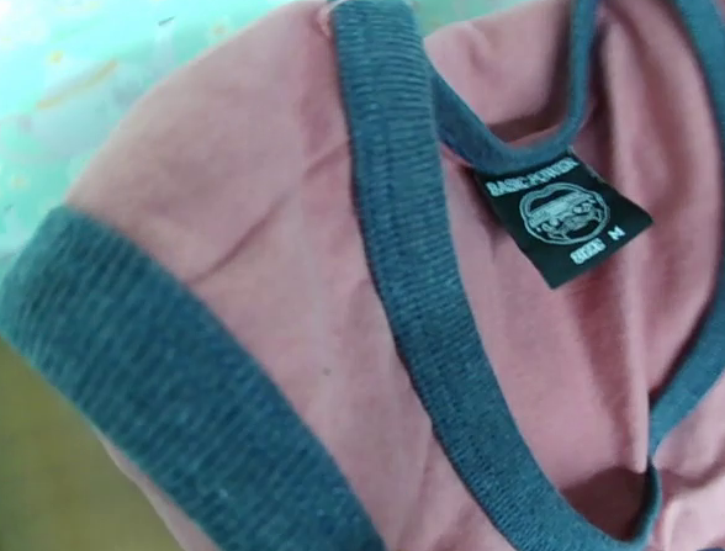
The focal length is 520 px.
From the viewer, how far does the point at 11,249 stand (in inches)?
13.62

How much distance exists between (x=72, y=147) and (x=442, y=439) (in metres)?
0.31

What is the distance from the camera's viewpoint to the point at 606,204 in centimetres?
13.1

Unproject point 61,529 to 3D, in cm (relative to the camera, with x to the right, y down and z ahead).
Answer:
(-19.8, 16.1, 26.3)

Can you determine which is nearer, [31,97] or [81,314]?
[81,314]

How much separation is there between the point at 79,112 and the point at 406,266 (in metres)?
0.28

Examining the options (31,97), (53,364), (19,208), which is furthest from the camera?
(19,208)

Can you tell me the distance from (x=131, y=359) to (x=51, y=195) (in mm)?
343

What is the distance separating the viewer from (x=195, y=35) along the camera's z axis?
0.872 feet

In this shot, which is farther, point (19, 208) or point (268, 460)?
point (19, 208)

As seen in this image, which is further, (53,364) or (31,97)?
(31,97)

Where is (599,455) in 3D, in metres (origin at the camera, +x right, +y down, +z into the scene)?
(0.074, 0.054, 0.141)

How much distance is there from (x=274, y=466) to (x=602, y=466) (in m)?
0.12

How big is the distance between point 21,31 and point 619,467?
33.4 centimetres

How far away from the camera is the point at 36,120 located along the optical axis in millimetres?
261

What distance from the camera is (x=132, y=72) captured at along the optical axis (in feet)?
0.88

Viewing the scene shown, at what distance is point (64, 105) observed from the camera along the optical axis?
0.27 meters

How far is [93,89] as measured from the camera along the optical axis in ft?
0.87

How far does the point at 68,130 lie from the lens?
11.12 inches

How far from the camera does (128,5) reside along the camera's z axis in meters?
0.23

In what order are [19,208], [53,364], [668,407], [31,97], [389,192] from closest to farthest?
[53,364] < [389,192] < [668,407] < [31,97] < [19,208]

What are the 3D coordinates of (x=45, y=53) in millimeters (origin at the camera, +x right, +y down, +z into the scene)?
(-176, -127, 226)

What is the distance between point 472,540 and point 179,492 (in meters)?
0.08
